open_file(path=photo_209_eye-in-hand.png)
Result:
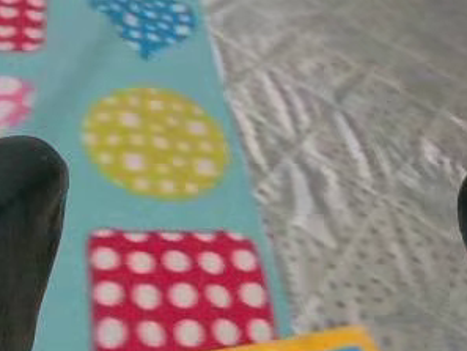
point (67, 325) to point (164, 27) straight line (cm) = 37.4
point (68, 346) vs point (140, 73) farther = point (140, 73)
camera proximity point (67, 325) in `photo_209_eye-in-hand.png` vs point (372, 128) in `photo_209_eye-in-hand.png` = point (67, 325) in `photo_209_eye-in-hand.png`
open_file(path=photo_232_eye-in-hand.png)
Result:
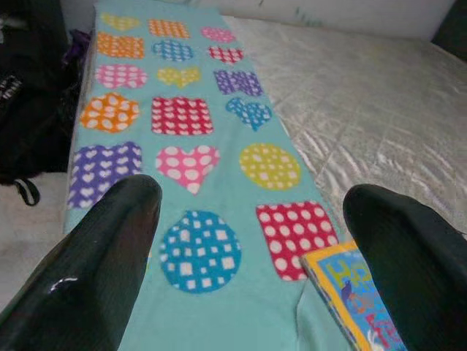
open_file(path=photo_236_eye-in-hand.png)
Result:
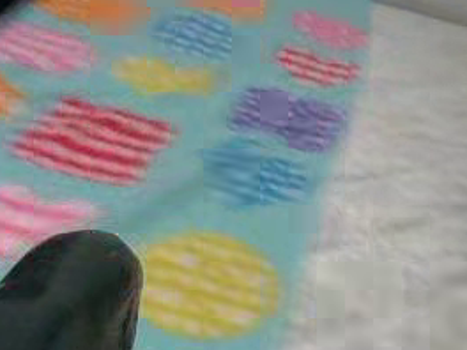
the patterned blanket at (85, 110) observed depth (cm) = 80.6
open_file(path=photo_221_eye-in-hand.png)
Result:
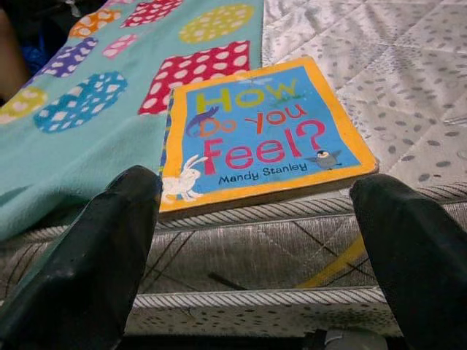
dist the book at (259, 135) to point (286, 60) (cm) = 14.5
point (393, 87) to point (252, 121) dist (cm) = 13.1
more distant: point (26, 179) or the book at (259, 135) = point (26, 179)
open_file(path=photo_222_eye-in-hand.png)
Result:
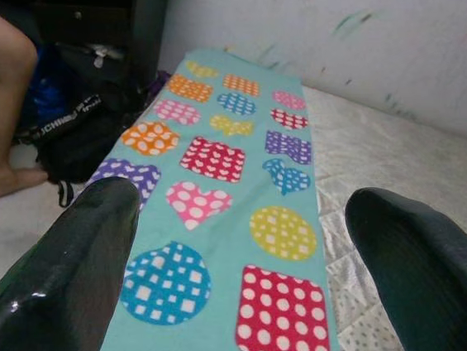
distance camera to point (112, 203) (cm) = 8.1
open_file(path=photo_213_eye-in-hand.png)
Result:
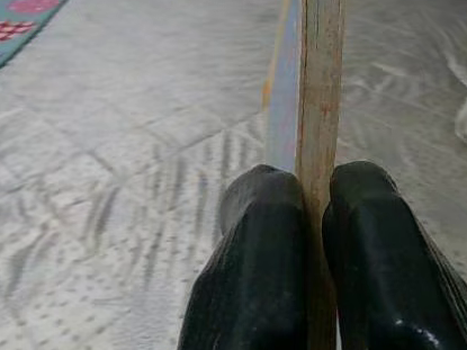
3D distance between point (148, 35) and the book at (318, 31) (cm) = 99.4
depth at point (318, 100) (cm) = 8.5
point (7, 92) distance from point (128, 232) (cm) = 44.4
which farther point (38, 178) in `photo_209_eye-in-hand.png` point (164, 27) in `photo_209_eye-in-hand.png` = point (164, 27) in `photo_209_eye-in-hand.png`
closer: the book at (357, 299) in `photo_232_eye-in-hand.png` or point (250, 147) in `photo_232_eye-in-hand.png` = book at (357, 299) in `photo_232_eye-in-hand.png`
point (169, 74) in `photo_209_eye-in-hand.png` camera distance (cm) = 63.1
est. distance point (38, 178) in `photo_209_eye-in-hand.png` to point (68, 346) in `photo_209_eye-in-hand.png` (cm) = 34.6
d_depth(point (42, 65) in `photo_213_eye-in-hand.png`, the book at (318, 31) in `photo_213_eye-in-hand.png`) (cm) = 83.5
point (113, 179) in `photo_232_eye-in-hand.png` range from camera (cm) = 49.0
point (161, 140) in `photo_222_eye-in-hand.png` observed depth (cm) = 73.8
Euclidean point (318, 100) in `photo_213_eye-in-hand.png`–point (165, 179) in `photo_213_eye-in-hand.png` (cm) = 56.3
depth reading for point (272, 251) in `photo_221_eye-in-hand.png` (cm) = 20.6
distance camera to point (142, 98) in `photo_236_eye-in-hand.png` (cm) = 85.3
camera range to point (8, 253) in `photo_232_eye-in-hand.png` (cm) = 77.9
